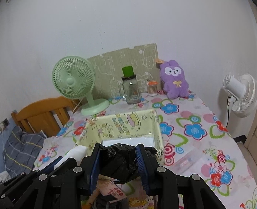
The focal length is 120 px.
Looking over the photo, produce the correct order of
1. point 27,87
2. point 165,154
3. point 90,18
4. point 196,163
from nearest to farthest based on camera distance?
point 196,163 → point 165,154 → point 90,18 → point 27,87

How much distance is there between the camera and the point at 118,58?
2.093 feet

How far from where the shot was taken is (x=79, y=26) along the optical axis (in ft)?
1.786

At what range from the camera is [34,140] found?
73.1cm

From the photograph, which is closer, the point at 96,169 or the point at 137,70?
the point at 96,169

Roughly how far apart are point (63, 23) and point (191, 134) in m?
0.875

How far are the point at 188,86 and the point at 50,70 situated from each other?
859 mm

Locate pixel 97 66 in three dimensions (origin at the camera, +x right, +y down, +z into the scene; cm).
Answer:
(-18.0, -23.0, 66.2)

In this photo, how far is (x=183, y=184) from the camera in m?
0.059

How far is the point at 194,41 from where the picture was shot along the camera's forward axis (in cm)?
55.1

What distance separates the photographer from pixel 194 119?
0.380 meters

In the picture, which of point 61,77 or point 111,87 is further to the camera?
point 111,87

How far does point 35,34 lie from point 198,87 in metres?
1.180

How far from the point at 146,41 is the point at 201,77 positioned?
40.9 centimetres

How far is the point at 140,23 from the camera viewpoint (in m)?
0.538

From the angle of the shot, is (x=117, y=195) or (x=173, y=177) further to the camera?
(x=117, y=195)

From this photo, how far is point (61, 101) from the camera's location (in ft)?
2.400

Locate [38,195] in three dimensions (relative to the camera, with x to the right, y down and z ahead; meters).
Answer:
(-0.050, 0.049, 0.035)

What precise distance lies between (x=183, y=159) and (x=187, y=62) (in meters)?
0.576

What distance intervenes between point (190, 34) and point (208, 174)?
69.3cm

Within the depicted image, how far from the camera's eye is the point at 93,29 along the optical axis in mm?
560

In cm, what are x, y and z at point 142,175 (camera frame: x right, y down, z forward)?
(1.1, 5.3, 7.6)

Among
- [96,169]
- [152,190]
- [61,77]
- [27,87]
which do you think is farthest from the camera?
[27,87]
